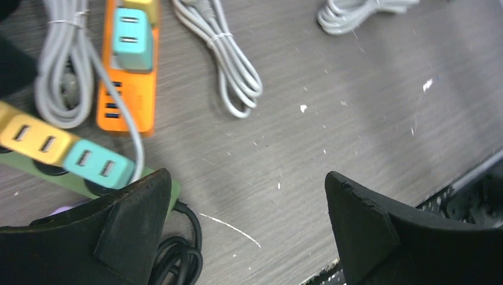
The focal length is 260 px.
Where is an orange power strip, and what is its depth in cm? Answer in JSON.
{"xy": [135, 84], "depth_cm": 24.9}
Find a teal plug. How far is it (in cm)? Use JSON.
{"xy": [93, 162], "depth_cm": 18.7}
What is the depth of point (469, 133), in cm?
41.8
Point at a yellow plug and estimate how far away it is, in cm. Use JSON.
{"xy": [30, 136], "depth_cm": 17.9}
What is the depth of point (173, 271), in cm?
24.6
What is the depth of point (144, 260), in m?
0.11
